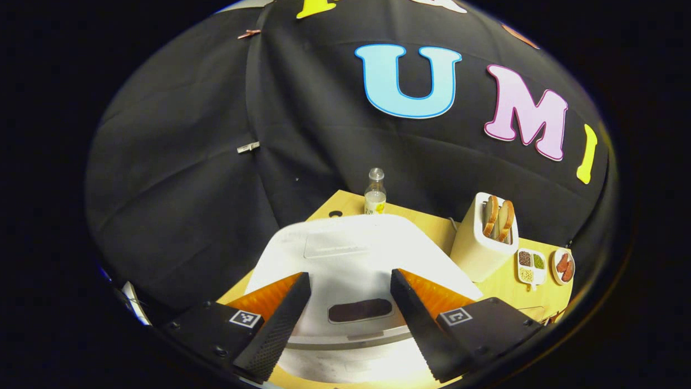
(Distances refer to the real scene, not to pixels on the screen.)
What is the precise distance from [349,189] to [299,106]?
416mm

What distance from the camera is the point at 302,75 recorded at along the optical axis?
494 millimetres

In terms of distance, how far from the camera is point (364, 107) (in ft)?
1.688

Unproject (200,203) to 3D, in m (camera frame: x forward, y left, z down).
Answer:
(0.553, 0.597, 0.038)

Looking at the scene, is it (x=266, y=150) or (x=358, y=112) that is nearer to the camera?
(x=358, y=112)

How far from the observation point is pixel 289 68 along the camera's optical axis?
0.482 m

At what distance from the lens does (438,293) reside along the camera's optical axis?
0.094 m

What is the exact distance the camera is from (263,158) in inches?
28.99

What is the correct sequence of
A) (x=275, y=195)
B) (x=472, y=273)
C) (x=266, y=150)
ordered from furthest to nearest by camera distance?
(x=275, y=195) > (x=266, y=150) > (x=472, y=273)

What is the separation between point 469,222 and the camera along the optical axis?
353 millimetres

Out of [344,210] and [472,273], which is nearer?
[472,273]

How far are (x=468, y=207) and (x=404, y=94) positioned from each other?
47.8cm

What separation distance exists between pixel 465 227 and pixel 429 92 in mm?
441

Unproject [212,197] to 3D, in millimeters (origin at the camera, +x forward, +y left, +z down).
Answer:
(598, 558, 10)

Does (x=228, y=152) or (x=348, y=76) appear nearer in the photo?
(x=348, y=76)

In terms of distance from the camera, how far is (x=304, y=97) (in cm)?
54.9

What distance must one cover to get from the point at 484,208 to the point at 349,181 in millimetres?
483

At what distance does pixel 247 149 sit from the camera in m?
0.672

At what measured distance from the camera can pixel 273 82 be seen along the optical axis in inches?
21.28

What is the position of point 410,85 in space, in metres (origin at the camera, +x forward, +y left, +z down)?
(0.410, -0.191, -0.369)

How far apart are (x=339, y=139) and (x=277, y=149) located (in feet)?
0.981

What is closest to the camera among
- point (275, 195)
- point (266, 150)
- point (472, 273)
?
point (472, 273)

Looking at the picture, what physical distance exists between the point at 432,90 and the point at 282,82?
539 millimetres
